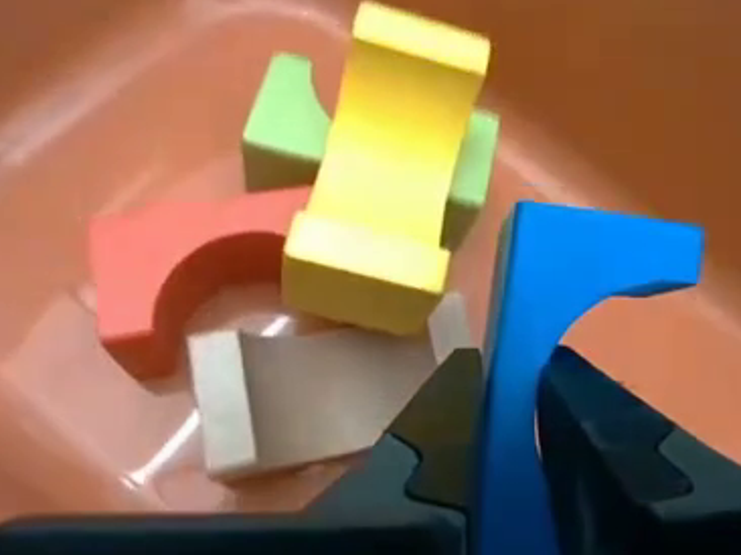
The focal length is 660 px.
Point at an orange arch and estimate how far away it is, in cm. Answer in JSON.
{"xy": [175, 250], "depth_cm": 14.0}
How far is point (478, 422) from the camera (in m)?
0.080
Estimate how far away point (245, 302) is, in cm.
16.5
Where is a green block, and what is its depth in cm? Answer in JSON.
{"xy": [286, 128], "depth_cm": 15.7}
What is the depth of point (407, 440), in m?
0.073
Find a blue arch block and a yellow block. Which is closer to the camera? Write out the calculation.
Blue arch block: at (584, 256), depth ~ 9.3 cm
Yellow block: at (367, 260), depth ~ 12.1 cm
Comparison: 9.3 < 12.1
Answer: blue arch block
